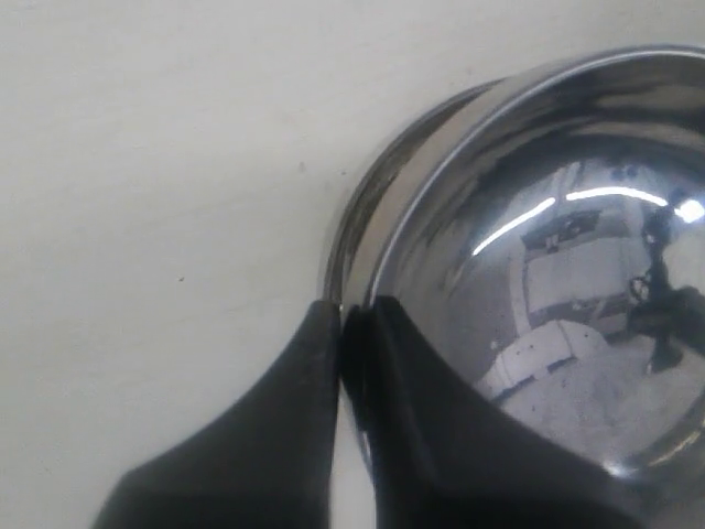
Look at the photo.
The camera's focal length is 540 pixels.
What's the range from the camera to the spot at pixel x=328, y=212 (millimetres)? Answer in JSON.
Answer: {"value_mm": 226}
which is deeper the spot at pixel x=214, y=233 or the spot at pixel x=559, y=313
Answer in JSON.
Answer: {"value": "spot at pixel x=214, y=233"}
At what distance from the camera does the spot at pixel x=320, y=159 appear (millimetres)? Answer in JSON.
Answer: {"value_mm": 224}
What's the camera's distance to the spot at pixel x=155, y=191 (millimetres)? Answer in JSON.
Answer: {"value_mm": 215}
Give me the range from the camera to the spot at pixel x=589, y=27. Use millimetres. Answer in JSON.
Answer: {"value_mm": 236}
